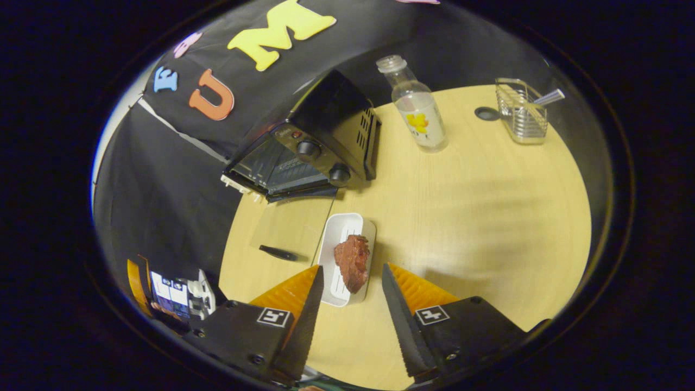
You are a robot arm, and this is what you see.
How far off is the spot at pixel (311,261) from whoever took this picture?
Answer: 32.5 cm
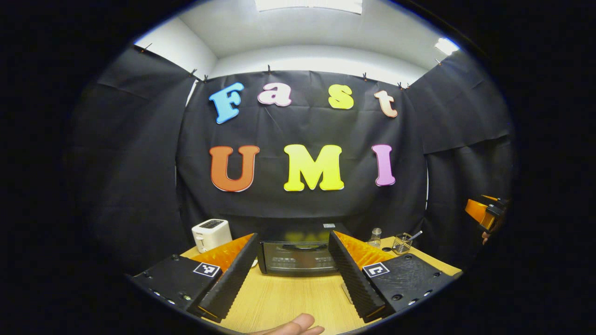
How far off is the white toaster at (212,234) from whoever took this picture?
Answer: 48.7 cm
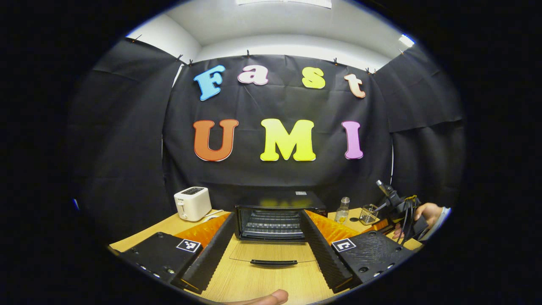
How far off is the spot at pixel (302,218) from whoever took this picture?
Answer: 13.3 cm
